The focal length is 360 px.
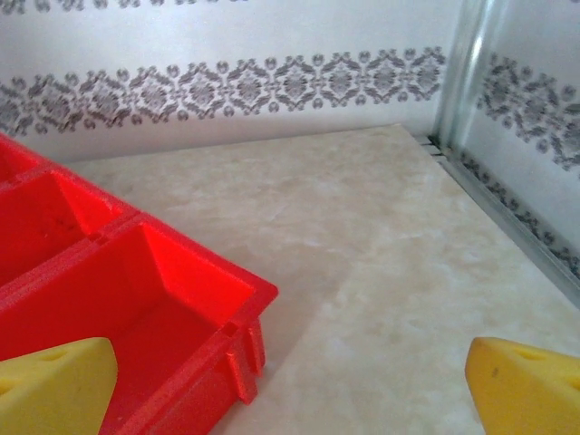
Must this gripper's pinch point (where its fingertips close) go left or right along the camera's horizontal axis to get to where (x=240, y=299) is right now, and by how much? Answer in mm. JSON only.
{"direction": "left", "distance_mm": 30}

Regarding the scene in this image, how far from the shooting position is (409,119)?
0.514 metres

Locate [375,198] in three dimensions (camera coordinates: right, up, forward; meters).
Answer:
(0.091, 0.024, 0.381)

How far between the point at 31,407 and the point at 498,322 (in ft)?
0.930

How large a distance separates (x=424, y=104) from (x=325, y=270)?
1.076ft

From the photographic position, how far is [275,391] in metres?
0.227

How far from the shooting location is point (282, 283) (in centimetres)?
29.7

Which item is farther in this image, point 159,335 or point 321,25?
point 321,25

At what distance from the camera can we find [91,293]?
227 millimetres

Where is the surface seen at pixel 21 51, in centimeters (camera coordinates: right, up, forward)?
(-30.0, 19.0, 39.4)

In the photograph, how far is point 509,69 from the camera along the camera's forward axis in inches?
15.86

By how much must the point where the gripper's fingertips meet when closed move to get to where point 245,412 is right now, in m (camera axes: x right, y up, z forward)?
(-0.028, -0.082, 0.124)

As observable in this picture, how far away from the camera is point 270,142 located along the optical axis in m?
0.486

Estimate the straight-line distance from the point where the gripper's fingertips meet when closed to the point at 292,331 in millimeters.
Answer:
173

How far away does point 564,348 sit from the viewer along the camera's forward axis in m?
0.242

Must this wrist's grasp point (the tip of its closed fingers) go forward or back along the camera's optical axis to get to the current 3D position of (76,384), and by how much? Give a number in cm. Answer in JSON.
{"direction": "back", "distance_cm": 1.7}

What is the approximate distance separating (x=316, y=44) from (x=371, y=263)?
28.3 cm

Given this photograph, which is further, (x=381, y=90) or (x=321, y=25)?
(x=381, y=90)

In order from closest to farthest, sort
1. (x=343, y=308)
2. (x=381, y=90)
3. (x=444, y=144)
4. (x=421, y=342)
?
(x=421, y=342) → (x=343, y=308) → (x=381, y=90) → (x=444, y=144)

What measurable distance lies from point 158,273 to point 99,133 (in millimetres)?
291

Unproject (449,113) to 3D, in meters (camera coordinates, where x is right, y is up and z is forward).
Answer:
(0.224, 0.151, 0.496)

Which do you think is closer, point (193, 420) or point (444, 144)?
point (193, 420)

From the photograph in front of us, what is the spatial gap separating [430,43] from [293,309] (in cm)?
38.6

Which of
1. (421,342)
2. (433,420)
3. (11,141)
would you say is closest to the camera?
(433,420)

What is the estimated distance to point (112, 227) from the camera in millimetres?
236

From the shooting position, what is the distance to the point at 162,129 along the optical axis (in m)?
0.472

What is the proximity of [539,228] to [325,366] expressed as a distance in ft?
0.991
